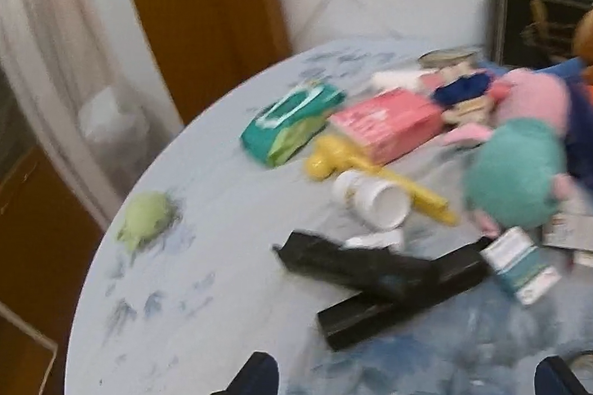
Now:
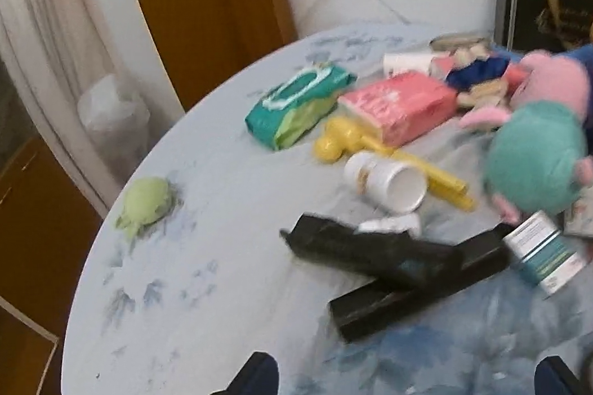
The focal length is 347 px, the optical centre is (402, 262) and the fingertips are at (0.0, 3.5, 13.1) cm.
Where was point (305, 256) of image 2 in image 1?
[296, 270]
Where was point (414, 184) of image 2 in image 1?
[397, 202]
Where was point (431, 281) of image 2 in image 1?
[409, 294]
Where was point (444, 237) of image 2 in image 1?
[425, 252]
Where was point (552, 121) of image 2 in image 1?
[531, 138]
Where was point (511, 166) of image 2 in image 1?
[490, 183]
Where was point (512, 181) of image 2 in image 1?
[491, 197]
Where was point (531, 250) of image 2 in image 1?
[508, 263]
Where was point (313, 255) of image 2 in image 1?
[303, 269]
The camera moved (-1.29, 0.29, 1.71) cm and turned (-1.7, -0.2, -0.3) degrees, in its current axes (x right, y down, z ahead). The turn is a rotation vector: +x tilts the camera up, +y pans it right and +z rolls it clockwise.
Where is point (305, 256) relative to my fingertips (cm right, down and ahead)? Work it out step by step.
In image 1: (296, 270)
Lens distortion: small
Corrected for the turn = (296, 270) rotated by (1.7, 0.2, 0.3) degrees = (297, 259)
Disparity in x = 297 - 305 = -8 px, too small to triangulate
Depth by eye: about 29.3 cm
Right of the camera: about -8.4 cm
Down from the camera: about -0.5 cm
From the fingertips = (right, down, depth) - fingertips = (-8.4, -0.5, 29.3) - (0.0, 3.5, 13.1) = (-8.4, -4.0, 16.2) cm
Between the fingers? no
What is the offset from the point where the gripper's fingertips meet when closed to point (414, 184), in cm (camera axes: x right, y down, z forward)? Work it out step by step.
In image 1: (397, 202)
Lens distortion: small
Corrected for the turn = (397, 202) rotated by (1.7, 0.2, 0.3) degrees = (399, 191)
Disparity in x = 399 - 414 = -15 px
Pixels from centre = 399 - 402 = -3 px
Depth = (focal length * move right - pixels from centre * move ahead) / disparity = (347 * (-1.29) - (-3) * 1.71) / (-15) = (-447.63 - (-5.13)) / (-15) = -442.5 / (-15) = 29.5 cm
Right of the camera: about 1.0 cm
Down from the camera: about -6.8 cm
From the fingertips = (right, down, depth) - fingertips = (1.0, -6.8, 29.5) - (0.0, 3.5, 13.1) = (1.0, -10.3, 16.4) cm
Between the fingers? no
